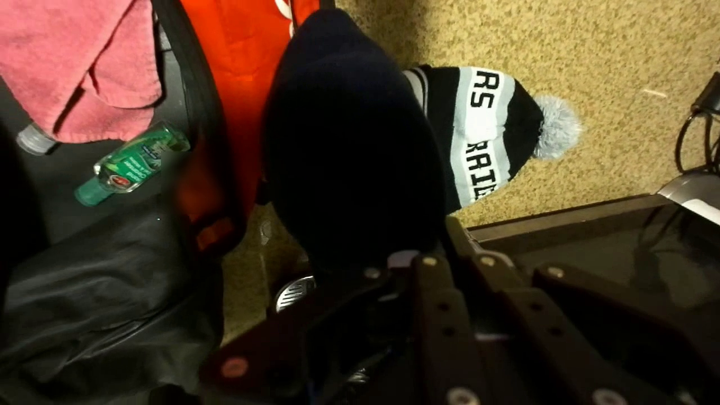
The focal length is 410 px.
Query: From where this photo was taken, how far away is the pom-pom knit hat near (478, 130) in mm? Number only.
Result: 498
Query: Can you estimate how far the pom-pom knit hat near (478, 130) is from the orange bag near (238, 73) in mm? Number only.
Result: 292
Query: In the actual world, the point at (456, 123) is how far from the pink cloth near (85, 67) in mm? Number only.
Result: 366
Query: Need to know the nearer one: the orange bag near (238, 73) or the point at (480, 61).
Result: orange bag near (238, 73)
